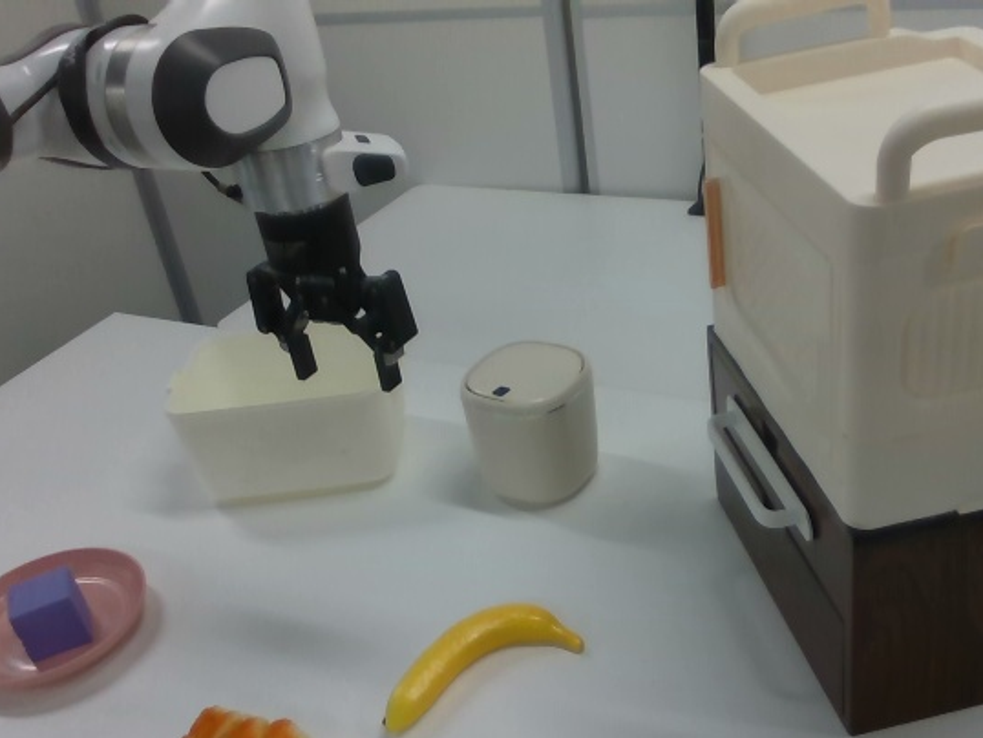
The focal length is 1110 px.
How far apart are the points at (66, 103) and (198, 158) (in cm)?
10.1
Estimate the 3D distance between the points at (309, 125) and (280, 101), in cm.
4.9
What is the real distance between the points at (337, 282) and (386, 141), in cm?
11.8
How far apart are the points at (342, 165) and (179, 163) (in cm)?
13.4
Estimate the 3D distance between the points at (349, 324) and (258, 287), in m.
0.097
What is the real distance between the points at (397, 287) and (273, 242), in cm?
10.3
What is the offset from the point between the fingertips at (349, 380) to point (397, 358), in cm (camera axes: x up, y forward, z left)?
1.6, -3.6, -4.6
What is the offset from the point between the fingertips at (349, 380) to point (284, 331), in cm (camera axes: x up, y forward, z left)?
4.2, -1.3, 5.4
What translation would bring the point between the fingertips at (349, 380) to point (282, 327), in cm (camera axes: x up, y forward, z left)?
4.5, -1.4, 5.6
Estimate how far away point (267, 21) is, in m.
0.777
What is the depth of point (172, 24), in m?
0.734
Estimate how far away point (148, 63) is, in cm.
71.7
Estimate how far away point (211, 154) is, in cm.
74.8
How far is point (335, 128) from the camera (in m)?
0.848
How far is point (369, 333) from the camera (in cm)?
90.8
